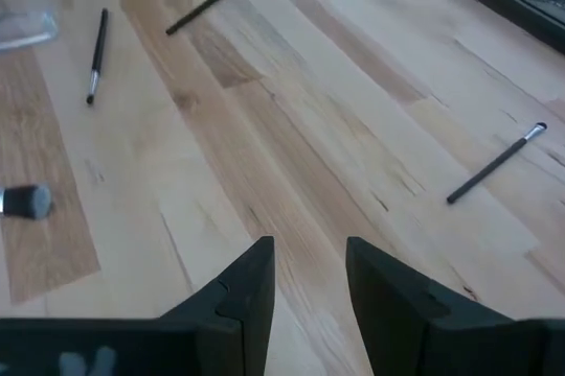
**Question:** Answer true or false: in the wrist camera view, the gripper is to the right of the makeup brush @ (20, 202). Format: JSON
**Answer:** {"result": "true"}

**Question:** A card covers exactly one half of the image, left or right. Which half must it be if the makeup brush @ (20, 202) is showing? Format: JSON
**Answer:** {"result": "right"}

